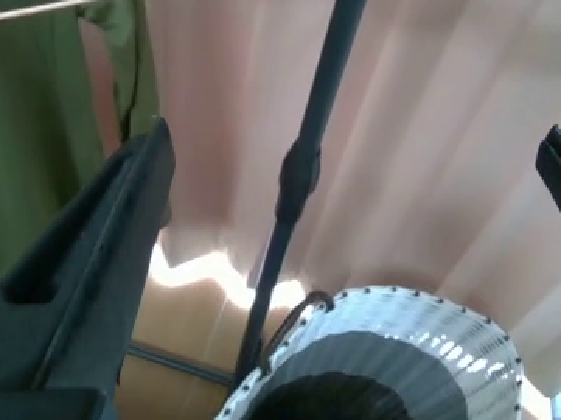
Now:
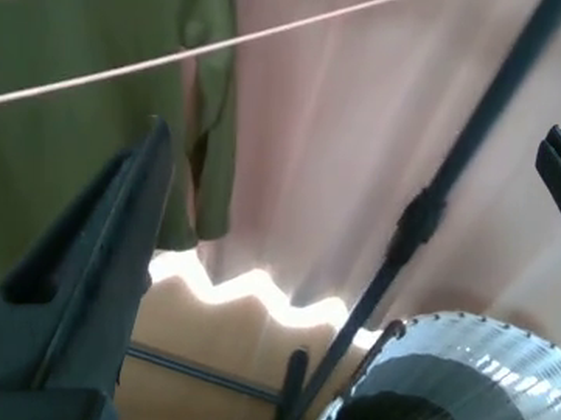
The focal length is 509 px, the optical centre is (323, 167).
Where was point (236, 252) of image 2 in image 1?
[192, 234]
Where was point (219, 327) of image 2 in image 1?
[174, 309]
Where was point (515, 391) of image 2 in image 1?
[456, 368]
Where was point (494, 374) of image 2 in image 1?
[437, 351]
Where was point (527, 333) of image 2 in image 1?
[462, 308]
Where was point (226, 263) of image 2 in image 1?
[182, 245]
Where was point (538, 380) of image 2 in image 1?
[477, 356]
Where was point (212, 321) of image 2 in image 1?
[166, 303]
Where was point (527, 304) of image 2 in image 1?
[480, 284]
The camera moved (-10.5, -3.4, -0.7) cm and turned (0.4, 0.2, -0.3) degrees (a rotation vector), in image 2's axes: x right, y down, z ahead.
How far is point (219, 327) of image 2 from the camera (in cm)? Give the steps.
Match in image 1: (174, 309)
Lens distortion: small
With the camera's turn undone = (174, 309) rotated by (-0.4, -0.2, 0.3) degrees = (171, 312)
Shift in x = 171 - 219 = -48 px
Pixels from centre = 171 - 323 = -152 px
Depth = (focal length · move right - pixels from centre · move ahead) / shift = (509 · (-10.5) - (-152) · (-0.7)) / (-48) = (-5344.5 - 106.4) / (-48) = -5450.9 / (-48) = 113.6 cm
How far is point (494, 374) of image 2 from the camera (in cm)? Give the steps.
Match in image 1: (437, 351)
Lens distortion: small
With the camera's turn undone = (437, 351) rotated by (-0.4, -0.2, 0.3) degrees = (434, 355)
Shift in x = 434 - 494 = -60 px
Pixels from centre = 434 - 323 = 111 px
Depth = (focal length · move right - pixels from centre · move ahead) / shift = (509 · (-10.5) - 111 · (-0.7)) / (-60) = (-5344.5 - (-77.7)) / (-60) = -5266.8 / (-60) = 87.8 cm
